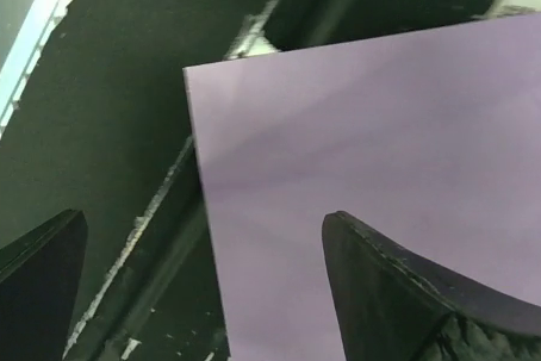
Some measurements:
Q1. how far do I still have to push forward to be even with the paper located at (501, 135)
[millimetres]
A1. That'd be 37 millimetres.

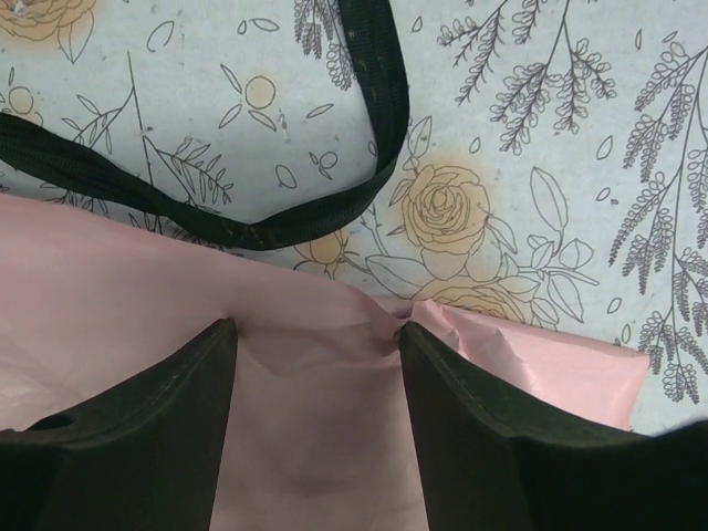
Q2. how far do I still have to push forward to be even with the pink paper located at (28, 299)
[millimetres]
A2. That'd be 5 millimetres.

